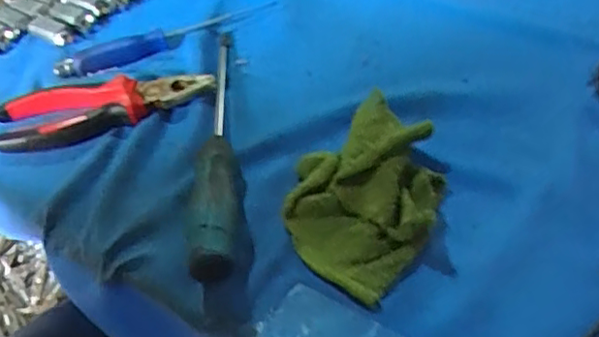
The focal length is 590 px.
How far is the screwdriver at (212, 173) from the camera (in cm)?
40.2
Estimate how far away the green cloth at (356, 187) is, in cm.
36.5
